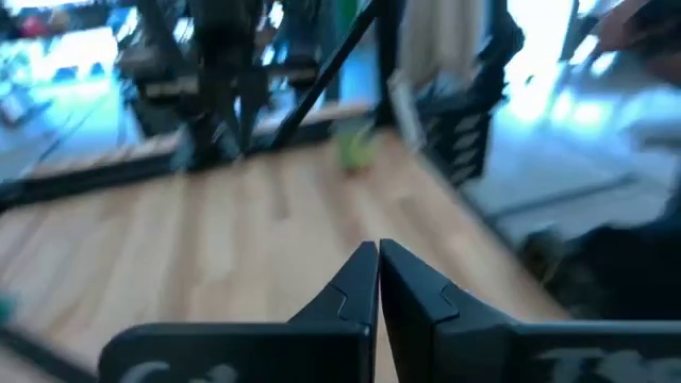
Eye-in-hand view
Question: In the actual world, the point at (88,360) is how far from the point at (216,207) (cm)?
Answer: Close to 24.9 cm.

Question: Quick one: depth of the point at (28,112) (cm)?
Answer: I'd estimate 335.3 cm.

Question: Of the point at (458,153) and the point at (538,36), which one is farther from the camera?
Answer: The point at (538,36) lies farther out.

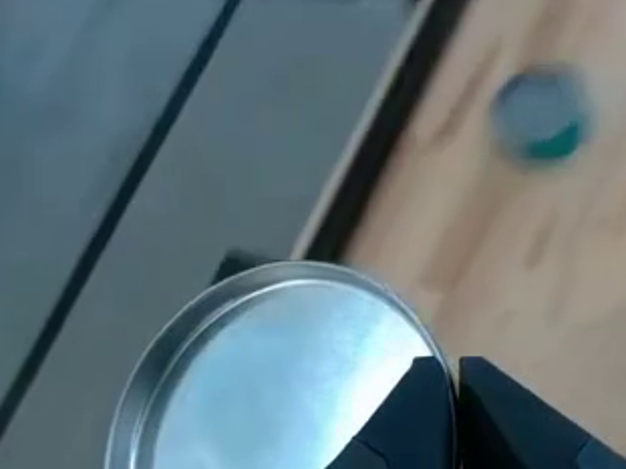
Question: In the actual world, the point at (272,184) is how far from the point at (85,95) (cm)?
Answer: Close to 103.4 cm.

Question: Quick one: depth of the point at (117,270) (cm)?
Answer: I'd estimate 205.5 cm.

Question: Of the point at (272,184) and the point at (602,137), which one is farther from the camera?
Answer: The point at (272,184) lies farther out.

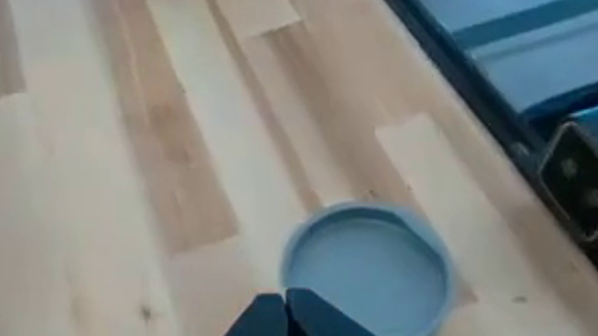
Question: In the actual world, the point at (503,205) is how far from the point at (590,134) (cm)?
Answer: Close to 5.9 cm.

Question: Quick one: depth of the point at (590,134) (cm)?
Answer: I'd estimate 28.8 cm.

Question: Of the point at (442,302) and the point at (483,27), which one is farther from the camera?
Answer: The point at (483,27) lies farther out.

